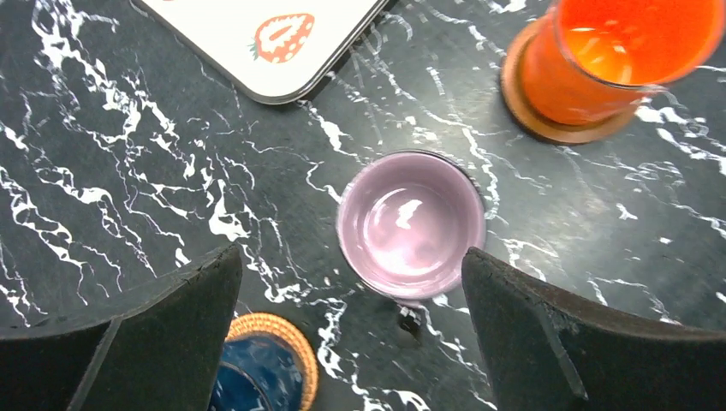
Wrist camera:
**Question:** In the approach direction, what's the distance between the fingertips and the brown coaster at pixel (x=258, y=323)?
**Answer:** 4.5 cm

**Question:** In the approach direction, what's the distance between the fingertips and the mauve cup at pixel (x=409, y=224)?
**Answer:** 10.6 cm

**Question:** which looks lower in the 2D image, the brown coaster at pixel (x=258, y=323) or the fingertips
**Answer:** the brown coaster at pixel (x=258, y=323)

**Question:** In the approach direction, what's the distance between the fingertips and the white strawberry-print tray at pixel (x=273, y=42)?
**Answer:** 24.6 cm

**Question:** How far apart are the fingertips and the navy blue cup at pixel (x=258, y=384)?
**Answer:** 13.7 cm

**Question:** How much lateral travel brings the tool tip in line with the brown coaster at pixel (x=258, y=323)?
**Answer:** 8.1 cm to the left

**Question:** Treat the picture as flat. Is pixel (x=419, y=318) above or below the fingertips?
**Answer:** below

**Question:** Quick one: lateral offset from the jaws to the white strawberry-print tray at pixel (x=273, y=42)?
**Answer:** 7.3 cm to the left

